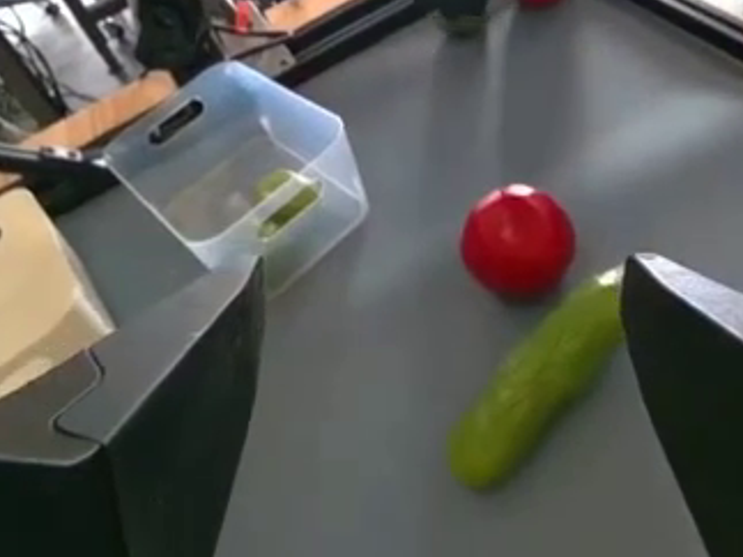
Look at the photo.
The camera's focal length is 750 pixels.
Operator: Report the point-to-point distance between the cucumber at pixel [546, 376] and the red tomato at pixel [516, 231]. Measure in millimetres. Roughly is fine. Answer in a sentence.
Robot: A straight line from the cucumber at pixel [546, 376] to the red tomato at pixel [516, 231] would be 90 millimeters long.
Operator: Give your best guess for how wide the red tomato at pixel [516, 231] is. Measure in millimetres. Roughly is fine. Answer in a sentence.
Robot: A gripper closing on the red tomato at pixel [516, 231] needs an opening of about 67 millimeters.
